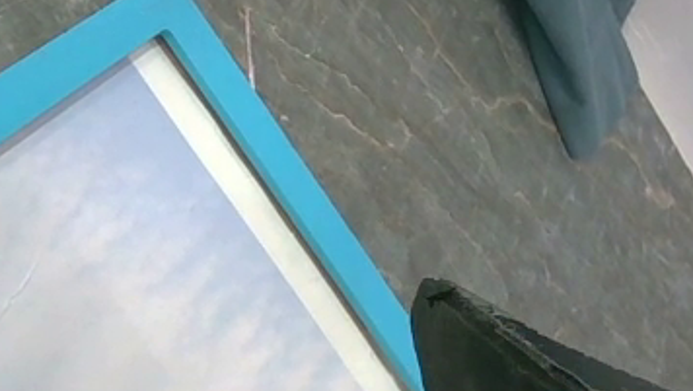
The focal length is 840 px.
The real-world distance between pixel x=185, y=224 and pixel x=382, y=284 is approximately 98 millimetres.
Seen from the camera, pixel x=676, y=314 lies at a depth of 588 millimetres.
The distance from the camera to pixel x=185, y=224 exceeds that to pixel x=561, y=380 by 224 millimetres.
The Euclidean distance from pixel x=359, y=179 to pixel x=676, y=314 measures 281 millimetres.
